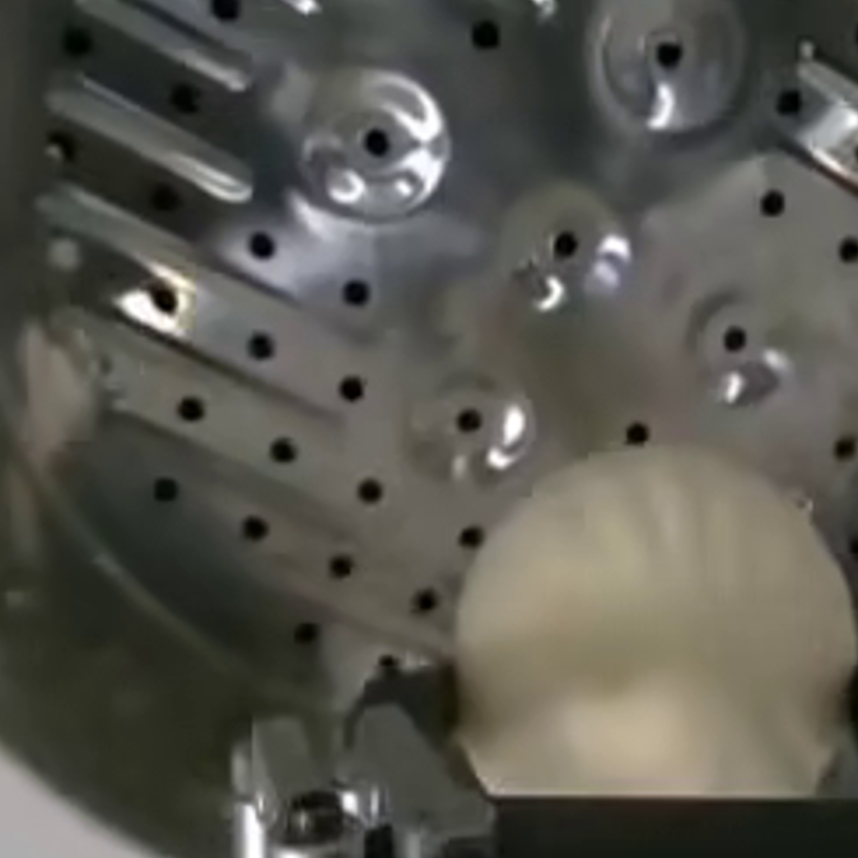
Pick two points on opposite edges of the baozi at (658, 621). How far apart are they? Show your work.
Physical span ≈ 8.1 cm
Edge pixels: (457, 621), (856, 621)
Span in the image = 856 - 457 = 399 px
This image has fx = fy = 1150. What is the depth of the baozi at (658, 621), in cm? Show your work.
Depth = focal length × physical span / span in the image = 1150 × 8.1 / 399 = 23.3 cm
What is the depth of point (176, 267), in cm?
27.5
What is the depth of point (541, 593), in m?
0.229
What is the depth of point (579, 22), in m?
0.267
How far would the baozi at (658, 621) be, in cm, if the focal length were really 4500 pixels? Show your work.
Depth = focal length × physical span / span in the image = 4500 × 8.1 / 399 = 91.4 cm
